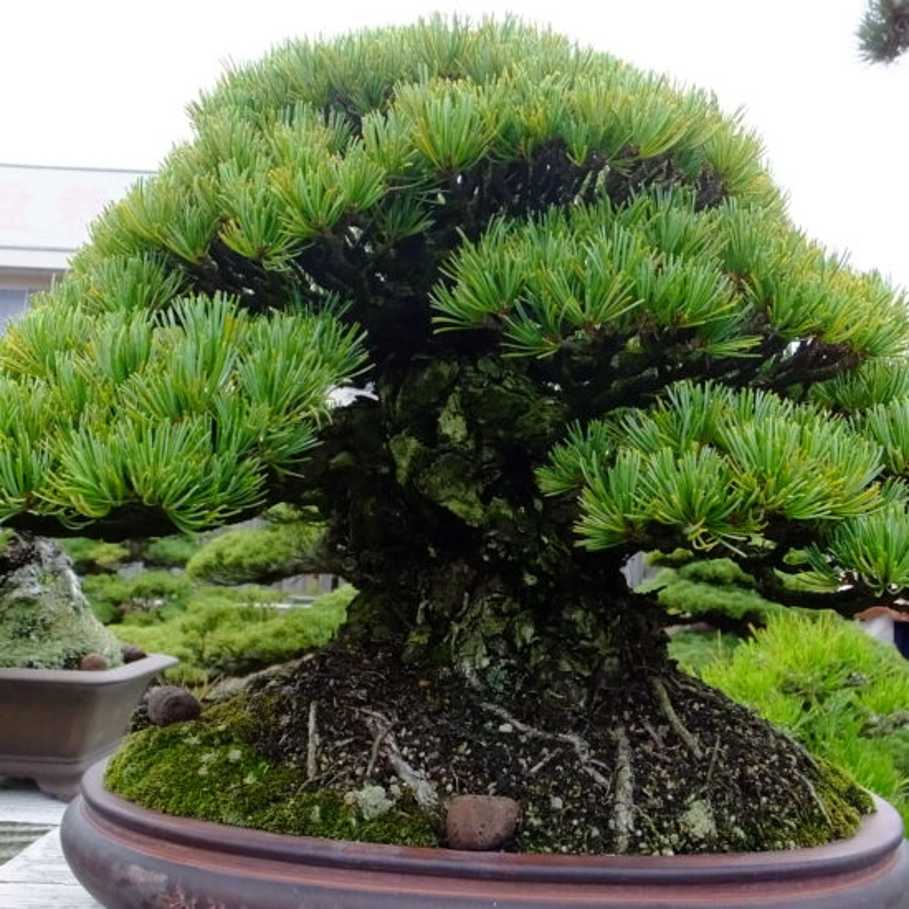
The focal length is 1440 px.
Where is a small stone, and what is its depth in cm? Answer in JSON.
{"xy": [481, 822], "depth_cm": 91.3}
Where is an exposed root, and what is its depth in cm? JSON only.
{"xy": [557, 737], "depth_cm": 101.4}
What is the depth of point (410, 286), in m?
1.069
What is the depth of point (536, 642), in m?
1.077
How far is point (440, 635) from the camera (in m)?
1.114
